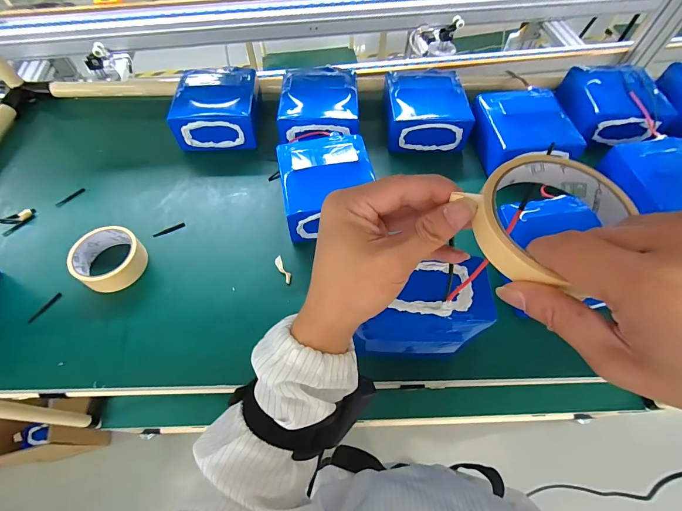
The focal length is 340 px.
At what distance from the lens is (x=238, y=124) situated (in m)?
0.584

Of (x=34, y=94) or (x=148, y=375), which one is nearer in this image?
(x=148, y=375)

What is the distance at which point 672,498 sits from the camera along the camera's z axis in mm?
456

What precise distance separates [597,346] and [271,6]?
1.437m

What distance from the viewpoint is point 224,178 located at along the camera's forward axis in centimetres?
60.1

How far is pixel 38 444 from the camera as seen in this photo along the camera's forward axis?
1086 millimetres

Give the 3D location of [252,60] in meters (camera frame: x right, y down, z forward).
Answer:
(-0.352, -0.777, 1.337)

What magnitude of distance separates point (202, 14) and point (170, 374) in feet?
4.168

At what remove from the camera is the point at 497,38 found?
4.775 feet

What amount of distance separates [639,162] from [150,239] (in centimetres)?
75.8

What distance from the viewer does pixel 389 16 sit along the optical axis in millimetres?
1226

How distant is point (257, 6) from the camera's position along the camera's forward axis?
1179 mm

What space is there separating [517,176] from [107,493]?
2050 mm

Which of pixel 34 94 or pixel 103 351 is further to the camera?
pixel 34 94

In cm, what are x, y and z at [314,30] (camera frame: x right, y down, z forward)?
(-9.7, -81.0, 121.3)

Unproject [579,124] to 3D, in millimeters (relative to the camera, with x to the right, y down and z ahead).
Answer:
(435, -240, 615)

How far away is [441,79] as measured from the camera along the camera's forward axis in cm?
58.9

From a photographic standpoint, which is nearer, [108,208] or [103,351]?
[103,351]

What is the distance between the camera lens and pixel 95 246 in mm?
504

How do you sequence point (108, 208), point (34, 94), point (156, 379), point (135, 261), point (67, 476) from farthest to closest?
1. point (67, 476)
2. point (34, 94)
3. point (108, 208)
4. point (135, 261)
5. point (156, 379)

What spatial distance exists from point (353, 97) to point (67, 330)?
57.2 cm

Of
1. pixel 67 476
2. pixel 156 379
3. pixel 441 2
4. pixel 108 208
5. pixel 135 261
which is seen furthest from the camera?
pixel 67 476

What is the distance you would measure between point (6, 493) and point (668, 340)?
192.8 cm
